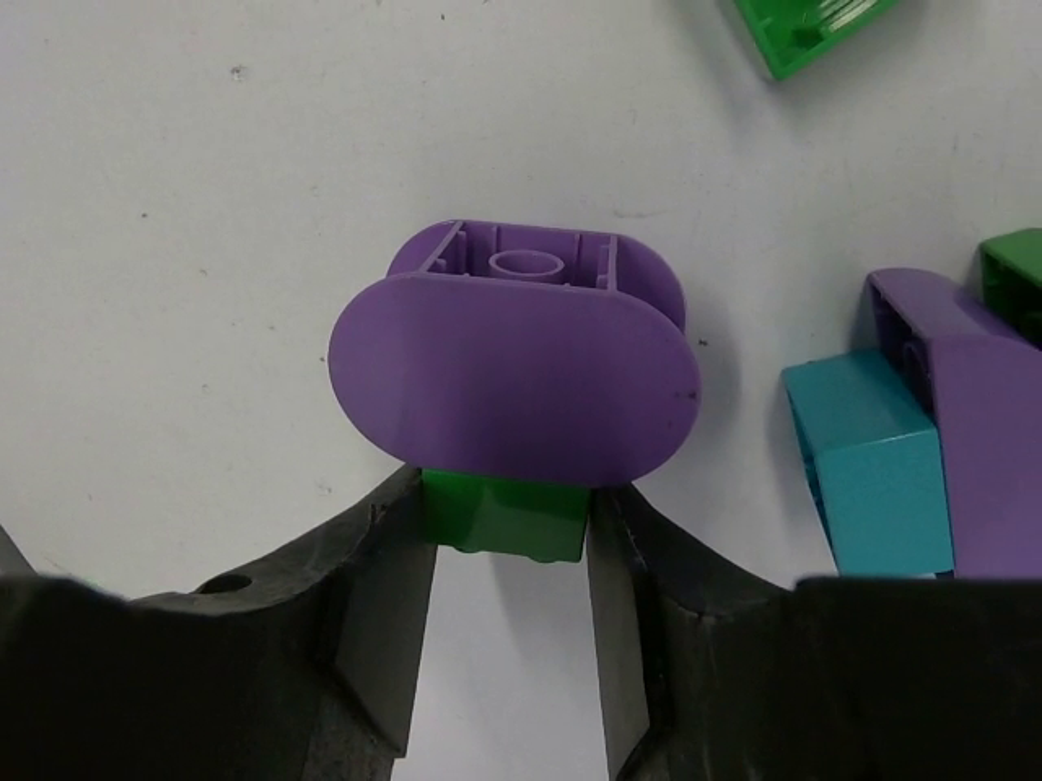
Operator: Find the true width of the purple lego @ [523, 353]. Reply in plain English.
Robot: Maybe 58 millimetres.
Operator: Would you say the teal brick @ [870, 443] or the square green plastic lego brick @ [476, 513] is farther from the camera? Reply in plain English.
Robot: It would be the square green plastic lego brick.
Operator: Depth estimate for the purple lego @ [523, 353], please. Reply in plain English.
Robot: The depth is 99 millimetres.
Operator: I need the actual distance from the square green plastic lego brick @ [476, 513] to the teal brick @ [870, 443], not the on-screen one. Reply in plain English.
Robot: About 72 millimetres, straight-line.
